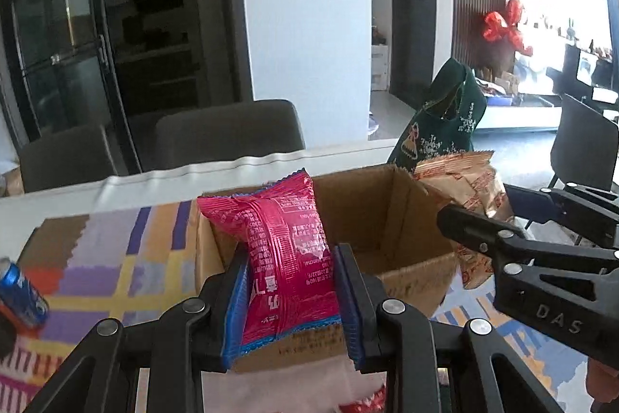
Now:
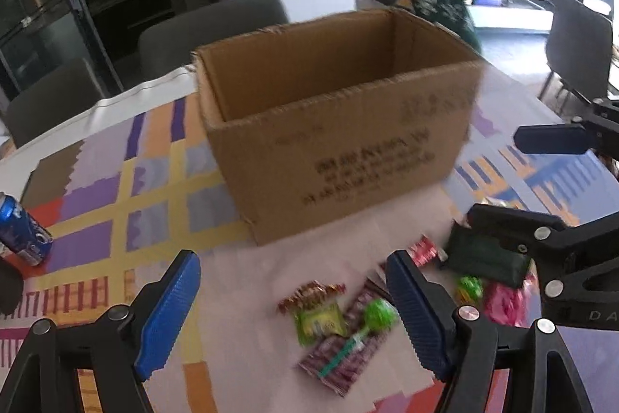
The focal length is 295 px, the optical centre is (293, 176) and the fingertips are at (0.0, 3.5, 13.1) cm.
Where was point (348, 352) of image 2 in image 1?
out of view
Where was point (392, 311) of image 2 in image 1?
out of view
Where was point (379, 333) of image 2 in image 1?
out of view
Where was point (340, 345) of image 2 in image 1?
out of view
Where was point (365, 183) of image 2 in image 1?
[336, 342]
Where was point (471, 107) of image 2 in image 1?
[446, 285]
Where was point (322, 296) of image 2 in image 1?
out of view
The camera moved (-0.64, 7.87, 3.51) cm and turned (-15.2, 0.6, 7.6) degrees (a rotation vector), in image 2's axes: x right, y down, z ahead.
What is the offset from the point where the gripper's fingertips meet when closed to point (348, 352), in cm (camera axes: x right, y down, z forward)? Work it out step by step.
Same point in image 1: out of view, so can't triangulate
Estimated depth ≈ 19.7 cm
Right of the camera ≈ 4.3 cm
Down from the camera ≈ 13.7 cm
Offset = (right, down, depth) − fingertips = (4.3, 13.7, 19.7) − (0.0, 3.5, 13.1) = (4.3, 10.2, 6.6) cm
Would closing now pinch that exact spot? no
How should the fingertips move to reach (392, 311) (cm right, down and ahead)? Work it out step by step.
Same point in image 1: out of view, so can't triangulate
Estimated depth ≈ 20.0 cm
Right of the camera ≈ 7.6 cm
Down from the camera ≈ 10.3 cm
Offset = (right, down, depth) − fingertips = (7.6, 10.3, 20.0) − (0.0, 3.5, 13.1) = (7.6, 6.8, 6.9) cm
Would closing now pinch that exact spot? no
